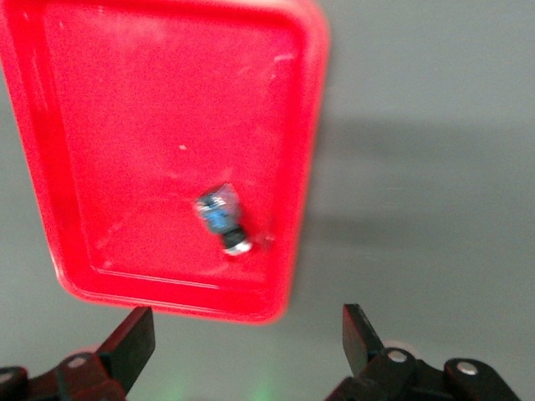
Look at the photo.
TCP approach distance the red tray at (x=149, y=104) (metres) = 0.150
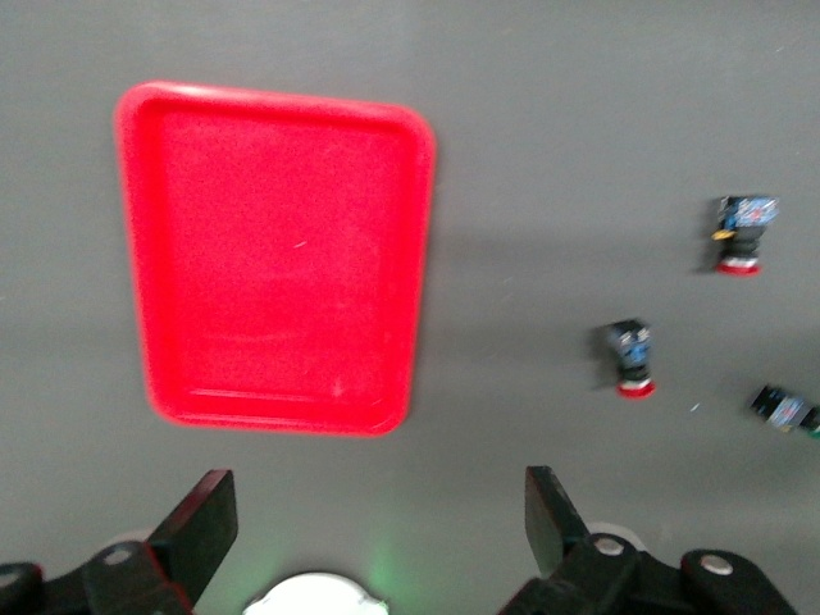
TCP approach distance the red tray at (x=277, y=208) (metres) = 0.318
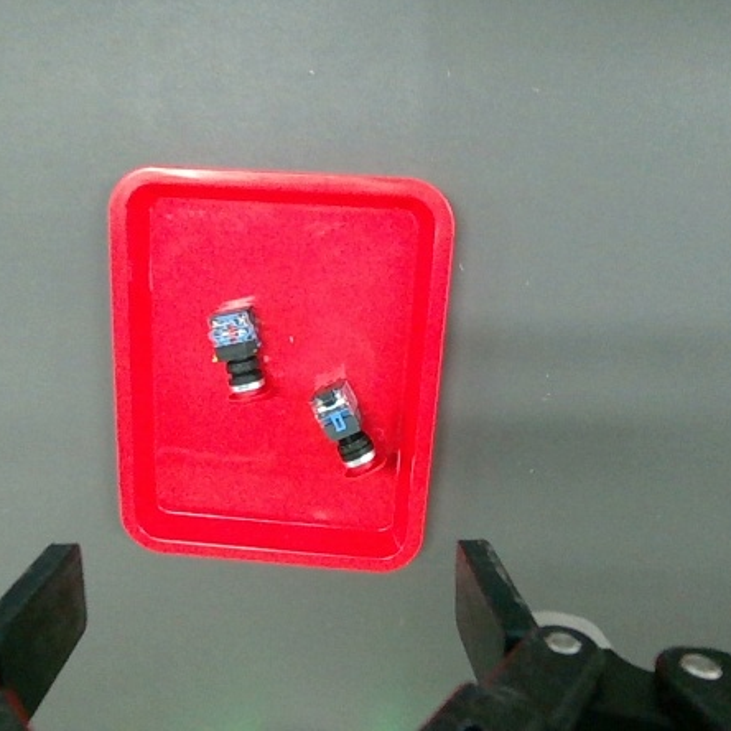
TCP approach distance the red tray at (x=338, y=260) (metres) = 0.361
